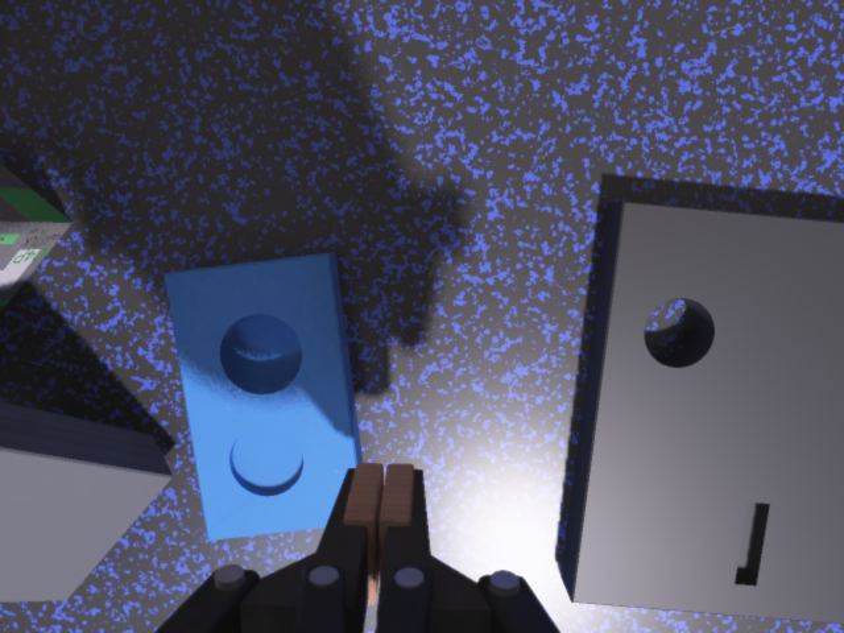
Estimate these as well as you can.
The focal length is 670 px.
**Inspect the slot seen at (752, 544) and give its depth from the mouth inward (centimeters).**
0.5

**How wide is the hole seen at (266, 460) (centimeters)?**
1.9

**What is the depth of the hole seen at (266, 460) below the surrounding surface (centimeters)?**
0.3

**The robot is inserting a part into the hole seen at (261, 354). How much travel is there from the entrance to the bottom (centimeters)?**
1.2

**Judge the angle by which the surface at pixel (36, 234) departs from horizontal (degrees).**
90

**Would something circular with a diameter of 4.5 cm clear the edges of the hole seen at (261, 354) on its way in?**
No.

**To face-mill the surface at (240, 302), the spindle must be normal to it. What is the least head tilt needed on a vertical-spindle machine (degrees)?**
0

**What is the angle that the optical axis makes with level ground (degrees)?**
83

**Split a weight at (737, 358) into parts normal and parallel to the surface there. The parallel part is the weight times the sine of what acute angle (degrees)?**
0

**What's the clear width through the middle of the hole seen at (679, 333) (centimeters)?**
1.8

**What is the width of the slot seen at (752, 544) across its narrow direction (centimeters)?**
0.6

